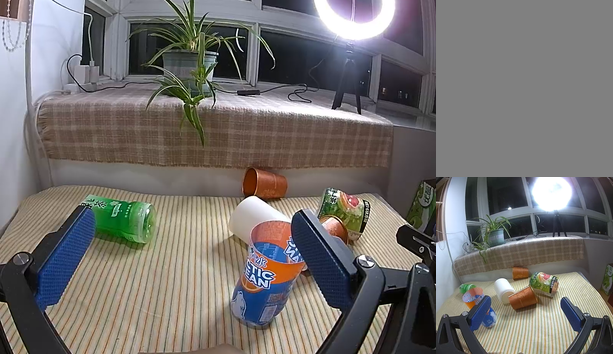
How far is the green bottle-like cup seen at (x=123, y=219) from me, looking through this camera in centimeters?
32.8 centimeters from the camera.
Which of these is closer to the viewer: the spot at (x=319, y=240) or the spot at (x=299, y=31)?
The spot at (x=319, y=240) is in front.
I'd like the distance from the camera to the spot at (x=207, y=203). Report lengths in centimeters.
It's about 49.4 centimeters away.
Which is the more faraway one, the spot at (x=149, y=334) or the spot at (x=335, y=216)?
The spot at (x=335, y=216) is deeper.
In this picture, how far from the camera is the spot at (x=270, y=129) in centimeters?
The spot at (x=270, y=129) sits about 49.0 centimeters away.
